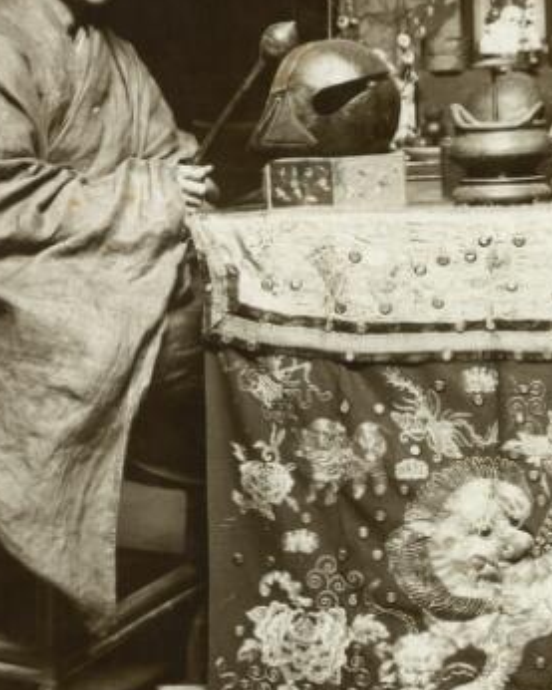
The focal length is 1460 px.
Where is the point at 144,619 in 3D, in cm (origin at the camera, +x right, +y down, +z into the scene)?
(-31, 65, 351)

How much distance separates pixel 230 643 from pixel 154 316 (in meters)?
0.72

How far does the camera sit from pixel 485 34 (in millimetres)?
4132

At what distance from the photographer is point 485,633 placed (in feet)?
10.1

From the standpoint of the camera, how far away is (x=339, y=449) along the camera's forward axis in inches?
120

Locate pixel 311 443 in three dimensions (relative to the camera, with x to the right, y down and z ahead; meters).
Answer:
(0.07, 0.20, 3.04)

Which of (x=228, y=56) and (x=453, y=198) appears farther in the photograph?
(x=228, y=56)

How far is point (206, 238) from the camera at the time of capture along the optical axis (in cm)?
303

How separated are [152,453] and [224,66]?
1.63 meters

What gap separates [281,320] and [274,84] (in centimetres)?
57

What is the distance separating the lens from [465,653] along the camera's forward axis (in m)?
3.07

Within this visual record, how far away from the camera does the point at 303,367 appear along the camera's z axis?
3.02 m

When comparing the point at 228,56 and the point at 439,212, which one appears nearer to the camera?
the point at 439,212

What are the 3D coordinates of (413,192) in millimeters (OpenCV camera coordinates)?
(335, -371, 3544)

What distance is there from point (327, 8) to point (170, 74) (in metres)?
0.64

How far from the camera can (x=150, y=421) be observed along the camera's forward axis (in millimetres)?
3431

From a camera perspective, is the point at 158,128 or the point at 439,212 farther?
the point at 158,128

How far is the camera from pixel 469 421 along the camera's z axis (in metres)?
2.99

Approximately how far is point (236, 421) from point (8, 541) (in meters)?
0.55

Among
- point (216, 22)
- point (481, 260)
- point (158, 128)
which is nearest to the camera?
point (481, 260)

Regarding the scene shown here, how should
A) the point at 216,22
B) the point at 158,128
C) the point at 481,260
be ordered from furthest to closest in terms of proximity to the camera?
the point at 216,22, the point at 158,128, the point at 481,260

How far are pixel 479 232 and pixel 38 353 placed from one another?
3.19 ft

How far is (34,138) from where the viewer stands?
3.24 m
